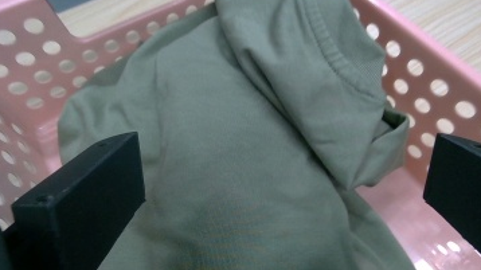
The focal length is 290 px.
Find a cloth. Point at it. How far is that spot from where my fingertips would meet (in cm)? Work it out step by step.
Where the fingertips would meet: at (282, 141), depth ≈ 11.4 cm
Cloth: at (246, 93), depth ≈ 15.2 cm
Forward = object depth - fingertip depth = 15.2 - 11.4 = 3.8 cm
Right of the fingertips ≈ -1.6 cm
Down from the fingertips ≈ -2.3 cm
Total distance = √(forward² + right² + down²) = √(3.8² + (-1.6)² + (-2.3)²) = 4.7 cm
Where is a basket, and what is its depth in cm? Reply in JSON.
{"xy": [35, 62], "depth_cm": 17.4}
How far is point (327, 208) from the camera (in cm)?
12.5
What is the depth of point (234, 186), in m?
0.13
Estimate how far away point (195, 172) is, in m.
0.13
